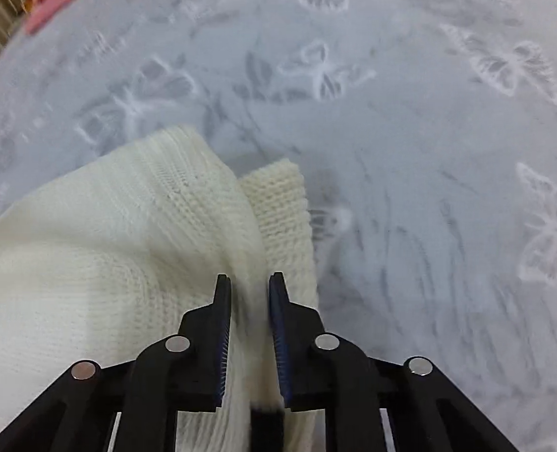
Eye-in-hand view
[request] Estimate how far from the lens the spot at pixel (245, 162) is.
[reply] The camera sees the spot at pixel (245, 162) at a depth of 193 millimeters.
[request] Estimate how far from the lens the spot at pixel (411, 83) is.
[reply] The camera sees the spot at pixel (411, 83) at a depth of 187 millimeters.
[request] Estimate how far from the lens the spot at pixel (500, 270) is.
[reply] The camera sees the spot at pixel (500, 270) at a depth of 133 millimeters.
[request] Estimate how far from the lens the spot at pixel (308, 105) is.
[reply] The camera sees the spot at pixel (308, 105) at a depth of 198 millimeters.
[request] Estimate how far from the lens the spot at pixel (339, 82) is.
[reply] The camera sees the spot at pixel (339, 82) at a depth of 200 millimeters.
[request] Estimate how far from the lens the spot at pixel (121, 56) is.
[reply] The camera sees the spot at pixel (121, 56) at a depth of 298 millimeters.
